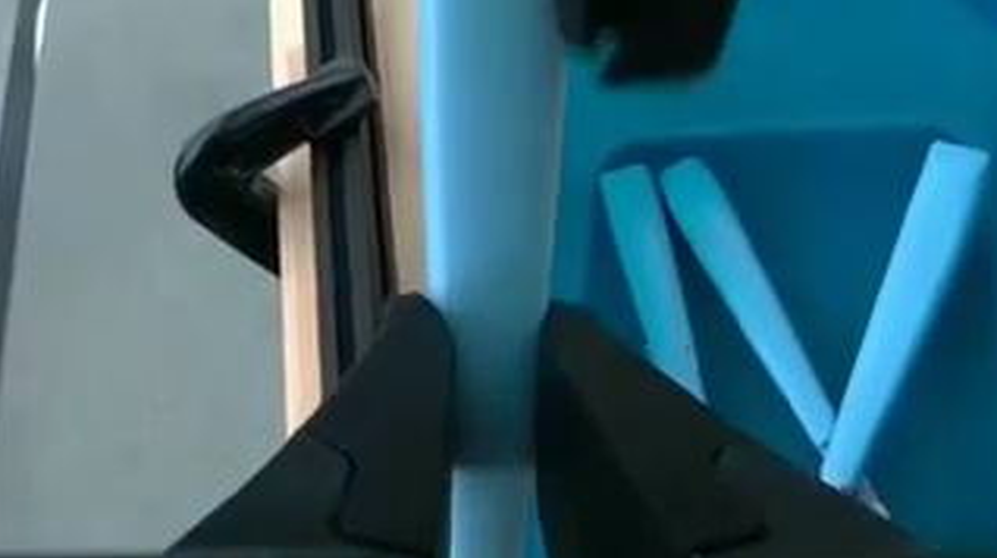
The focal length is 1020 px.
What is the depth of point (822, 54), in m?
0.261
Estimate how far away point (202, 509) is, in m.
1.306
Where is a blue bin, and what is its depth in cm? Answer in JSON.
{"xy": [957, 92], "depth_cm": 24.8}
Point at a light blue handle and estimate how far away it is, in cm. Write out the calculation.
Pixel: (481, 67)
Edges: (427, 236), (553, 236)
Size in pixels = 553 − 427 = 126 px
Real size ≈ 1.3 cm
Distance from the camera = focal length × real size ÷ size in pixels = 1020 × 1.3 ÷ 126 = 10.5 cm
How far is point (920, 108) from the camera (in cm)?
26.0
